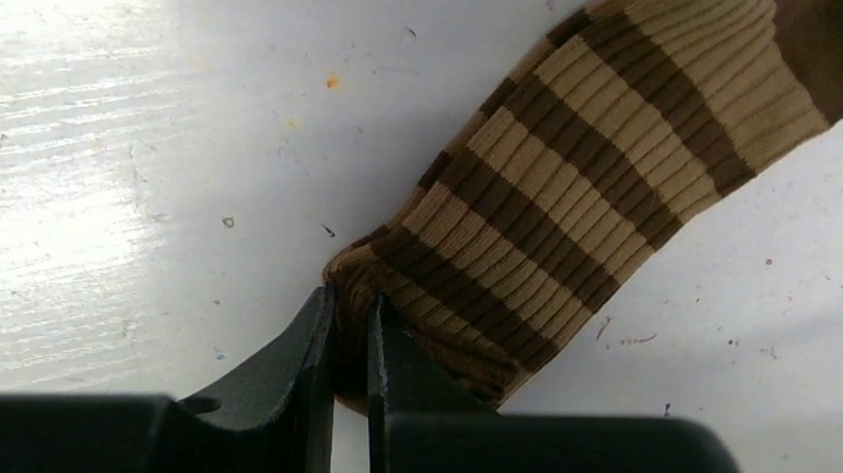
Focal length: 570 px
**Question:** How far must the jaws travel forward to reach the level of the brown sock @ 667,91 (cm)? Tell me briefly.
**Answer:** 4.1 cm.

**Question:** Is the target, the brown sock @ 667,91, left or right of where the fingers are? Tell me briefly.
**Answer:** Right, as far as I can tell.

